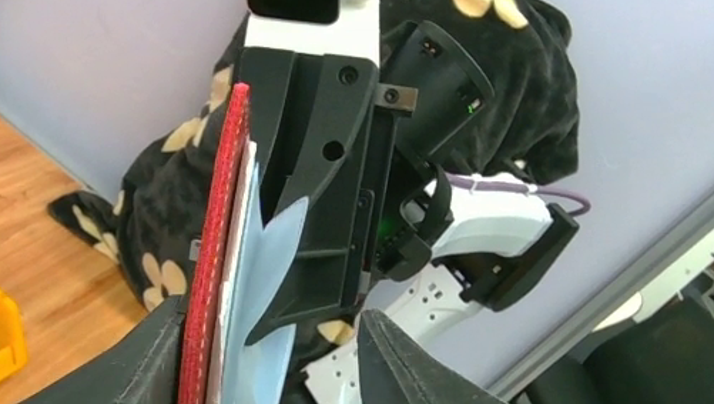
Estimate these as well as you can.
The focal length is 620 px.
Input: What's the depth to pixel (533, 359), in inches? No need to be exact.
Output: The camera is 37 in from pixel (533, 359).
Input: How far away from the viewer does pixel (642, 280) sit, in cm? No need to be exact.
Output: 87 cm, roughly.
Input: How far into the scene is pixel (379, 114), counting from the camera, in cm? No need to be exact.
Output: It's about 27 cm away.
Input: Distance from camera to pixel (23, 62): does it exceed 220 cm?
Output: No.
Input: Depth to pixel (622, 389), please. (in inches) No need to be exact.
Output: Maybe 101 in.
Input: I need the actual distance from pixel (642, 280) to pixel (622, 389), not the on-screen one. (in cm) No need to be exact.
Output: 194 cm or so.
